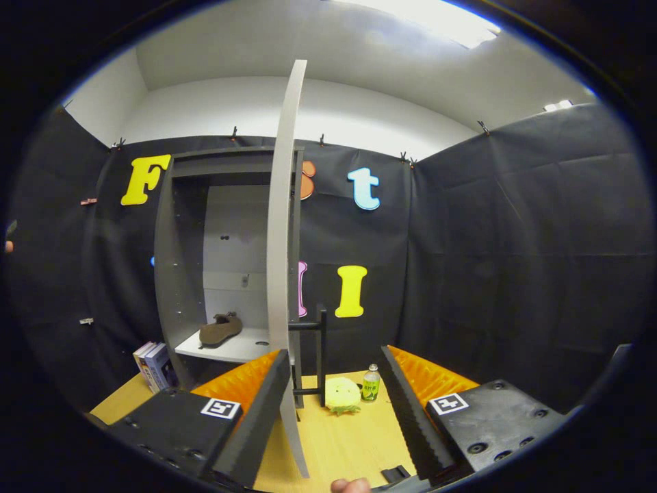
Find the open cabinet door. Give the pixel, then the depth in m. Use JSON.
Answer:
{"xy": [282, 259], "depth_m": 0.159}

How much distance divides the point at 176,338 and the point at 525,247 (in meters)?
1.213

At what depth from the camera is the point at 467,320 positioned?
81.3 cm

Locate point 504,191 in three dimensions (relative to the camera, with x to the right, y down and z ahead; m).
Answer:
(0.706, -0.266, 0.675)

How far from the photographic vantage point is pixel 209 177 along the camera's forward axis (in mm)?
566

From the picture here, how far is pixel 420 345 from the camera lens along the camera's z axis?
3.606ft

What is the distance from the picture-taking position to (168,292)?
50.2 cm

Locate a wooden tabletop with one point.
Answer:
[343,445]

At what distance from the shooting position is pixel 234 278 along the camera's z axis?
0.769 metres

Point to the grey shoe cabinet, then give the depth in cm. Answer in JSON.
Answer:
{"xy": [181, 273], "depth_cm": 58.8}

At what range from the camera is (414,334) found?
3.850 ft

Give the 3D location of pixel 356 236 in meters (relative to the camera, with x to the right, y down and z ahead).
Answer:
(0.151, -0.061, 1.191)

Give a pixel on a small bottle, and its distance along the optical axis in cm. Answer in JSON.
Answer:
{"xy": [371, 383], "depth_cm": 53.1}

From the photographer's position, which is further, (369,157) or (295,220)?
(369,157)

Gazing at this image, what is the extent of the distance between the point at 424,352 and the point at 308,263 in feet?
2.839

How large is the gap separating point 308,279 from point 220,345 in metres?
0.601

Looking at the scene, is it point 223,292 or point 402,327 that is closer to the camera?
point 223,292

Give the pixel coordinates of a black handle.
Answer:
(322, 357)

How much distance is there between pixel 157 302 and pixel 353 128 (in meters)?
1.489

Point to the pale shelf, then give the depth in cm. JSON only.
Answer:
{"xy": [233, 347], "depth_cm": 55.8}

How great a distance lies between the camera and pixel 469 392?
0.202ft

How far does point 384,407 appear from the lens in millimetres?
490

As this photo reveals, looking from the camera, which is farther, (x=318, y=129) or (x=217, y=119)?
(x=318, y=129)
